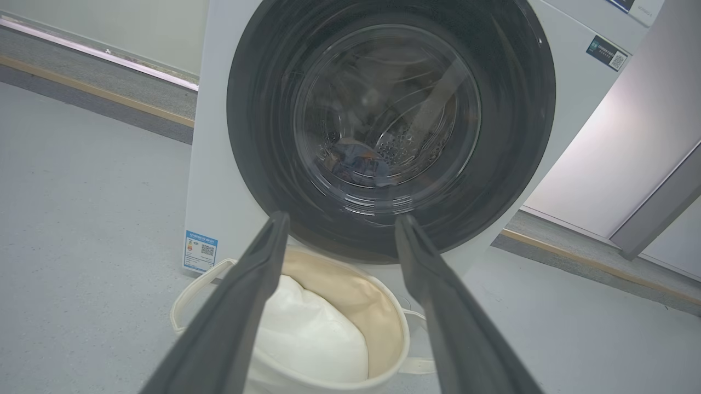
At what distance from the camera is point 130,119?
1107mm

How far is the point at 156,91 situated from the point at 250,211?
41.17 inches

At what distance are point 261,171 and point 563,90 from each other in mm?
482

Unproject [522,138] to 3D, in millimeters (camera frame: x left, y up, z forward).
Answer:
(-256, 77, 398)

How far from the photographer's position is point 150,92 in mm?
1144

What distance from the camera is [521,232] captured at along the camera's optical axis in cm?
131.6

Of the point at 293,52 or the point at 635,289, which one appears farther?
the point at 635,289

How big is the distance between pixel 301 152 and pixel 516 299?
1.022 meters

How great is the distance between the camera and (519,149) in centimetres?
40.4

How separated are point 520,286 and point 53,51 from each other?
231.4cm

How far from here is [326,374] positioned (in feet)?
1.499

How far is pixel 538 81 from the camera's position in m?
0.358

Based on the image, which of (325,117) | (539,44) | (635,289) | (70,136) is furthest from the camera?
(635,289)

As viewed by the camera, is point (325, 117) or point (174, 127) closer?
point (325, 117)

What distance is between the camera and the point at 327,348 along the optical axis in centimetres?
50.3

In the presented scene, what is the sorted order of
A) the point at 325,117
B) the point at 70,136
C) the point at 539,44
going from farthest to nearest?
the point at 70,136
the point at 325,117
the point at 539,44

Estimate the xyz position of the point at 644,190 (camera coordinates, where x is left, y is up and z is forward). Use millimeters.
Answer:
(-1748, 3, 1522)

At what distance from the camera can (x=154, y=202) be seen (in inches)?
31.55

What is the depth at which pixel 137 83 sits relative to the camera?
46.23 inches

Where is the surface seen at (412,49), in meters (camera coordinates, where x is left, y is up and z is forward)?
(-0.094, 0.212, 0.402)

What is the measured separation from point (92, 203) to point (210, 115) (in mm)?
584

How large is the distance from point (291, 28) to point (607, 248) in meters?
2.090
